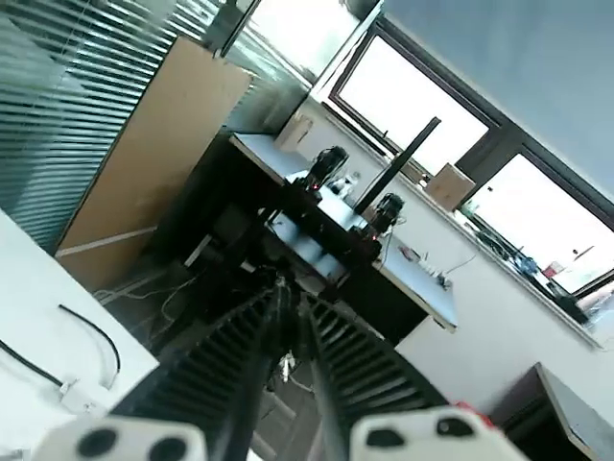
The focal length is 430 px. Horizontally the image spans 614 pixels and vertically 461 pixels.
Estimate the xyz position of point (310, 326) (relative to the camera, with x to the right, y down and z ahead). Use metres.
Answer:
(-0.001, 0.024, 0.107)

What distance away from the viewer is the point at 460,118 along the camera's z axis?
1910 millimetres

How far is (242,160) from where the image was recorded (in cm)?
169.3

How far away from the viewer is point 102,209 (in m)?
1.19

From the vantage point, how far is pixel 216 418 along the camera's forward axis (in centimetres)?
7.8

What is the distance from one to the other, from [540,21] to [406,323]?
4.035 feet

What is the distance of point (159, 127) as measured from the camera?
3.783ft

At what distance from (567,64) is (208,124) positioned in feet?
4.40

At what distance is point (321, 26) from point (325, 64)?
28.2 centimetres

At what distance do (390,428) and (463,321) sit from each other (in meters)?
2.17

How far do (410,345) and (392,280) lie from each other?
0.91 m

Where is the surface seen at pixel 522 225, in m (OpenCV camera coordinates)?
(0.933, -0.026, 1.967)

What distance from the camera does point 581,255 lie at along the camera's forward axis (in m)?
1.93

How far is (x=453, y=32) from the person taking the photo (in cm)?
172.1

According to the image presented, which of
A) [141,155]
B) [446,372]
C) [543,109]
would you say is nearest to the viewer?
[141,155]

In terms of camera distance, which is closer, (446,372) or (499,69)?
(499,69)

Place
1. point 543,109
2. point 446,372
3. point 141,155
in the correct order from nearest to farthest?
point 141,155 → point 543,109 → point 446,372

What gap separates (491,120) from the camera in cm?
186.3

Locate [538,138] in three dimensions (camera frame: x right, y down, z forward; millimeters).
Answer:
(883, -365, 1725)

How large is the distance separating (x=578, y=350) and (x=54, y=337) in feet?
7.04

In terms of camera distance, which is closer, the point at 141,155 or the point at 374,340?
the point at 374,340

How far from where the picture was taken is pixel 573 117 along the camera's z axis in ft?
5.49
